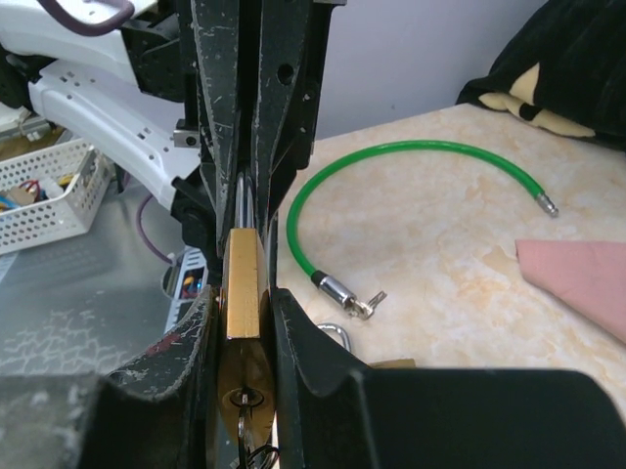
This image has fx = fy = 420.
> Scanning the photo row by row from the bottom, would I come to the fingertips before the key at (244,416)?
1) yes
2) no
2
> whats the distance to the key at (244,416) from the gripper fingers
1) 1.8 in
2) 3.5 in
1
